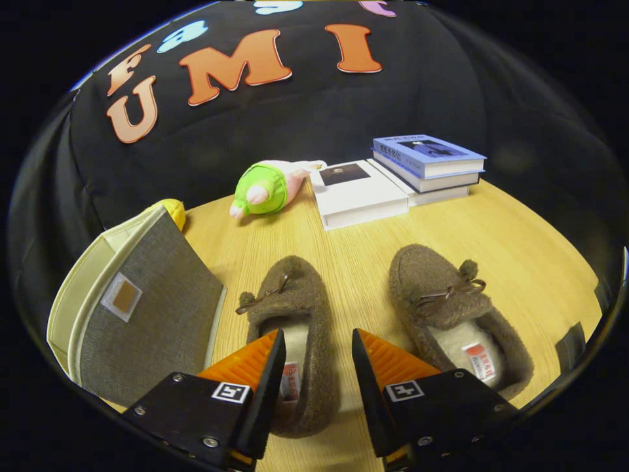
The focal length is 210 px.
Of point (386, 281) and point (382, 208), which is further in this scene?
point (382, 208)

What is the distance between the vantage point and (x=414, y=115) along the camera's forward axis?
0.58m

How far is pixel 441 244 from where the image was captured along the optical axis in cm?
28.0

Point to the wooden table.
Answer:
(523, 250)

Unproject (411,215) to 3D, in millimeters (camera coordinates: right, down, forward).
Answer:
(175, -44, 359)

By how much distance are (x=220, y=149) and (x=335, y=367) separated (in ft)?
2.45

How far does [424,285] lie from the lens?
0.16 m

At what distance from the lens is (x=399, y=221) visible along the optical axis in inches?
13.80

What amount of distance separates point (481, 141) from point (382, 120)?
17.12 inches

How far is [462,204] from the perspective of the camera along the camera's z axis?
35.7 cm

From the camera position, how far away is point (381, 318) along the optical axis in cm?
20.9

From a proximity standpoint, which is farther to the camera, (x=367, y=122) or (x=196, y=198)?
(x=196, y=198)

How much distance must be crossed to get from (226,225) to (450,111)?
0.88 meters

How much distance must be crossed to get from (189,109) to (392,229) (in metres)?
0.76

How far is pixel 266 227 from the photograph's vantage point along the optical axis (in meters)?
0.42

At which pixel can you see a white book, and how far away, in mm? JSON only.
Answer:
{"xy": [359, 193], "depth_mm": 389}

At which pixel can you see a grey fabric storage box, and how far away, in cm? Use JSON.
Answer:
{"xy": [156, 314], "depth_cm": 15.3}

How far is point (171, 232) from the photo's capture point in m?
0.21

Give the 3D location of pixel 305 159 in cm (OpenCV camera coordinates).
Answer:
(-3.0, -29.5, 68.2)

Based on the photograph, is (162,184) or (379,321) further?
(162,184)
